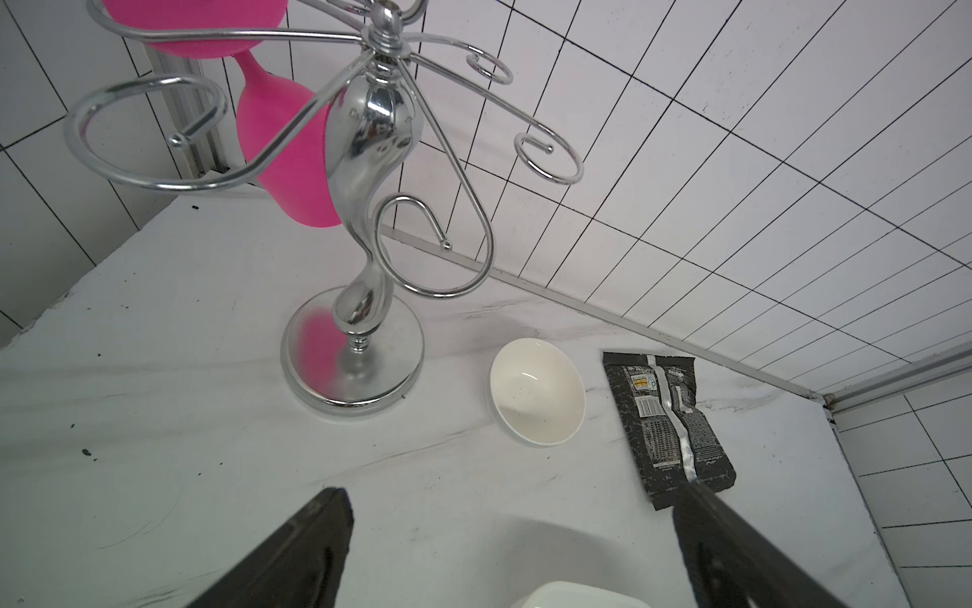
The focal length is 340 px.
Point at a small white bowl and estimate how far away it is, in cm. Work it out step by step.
Location: (537, 396)
Opposite edges: (489, 392), (584, 392)
Size in the image = 584 − 489 = 95 px
Real size ≈ 11.4 cm
Depth = focal length × real size / size in the image = 340 × 11.4 / 95 = 40.8 cm
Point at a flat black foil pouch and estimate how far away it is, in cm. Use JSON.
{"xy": [669, 426], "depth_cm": 48.9}
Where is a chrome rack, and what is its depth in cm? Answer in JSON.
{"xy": [362, 211], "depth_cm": 23.0}
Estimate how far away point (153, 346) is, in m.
0.329
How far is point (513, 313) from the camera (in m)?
0.514
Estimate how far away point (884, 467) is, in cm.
63.1
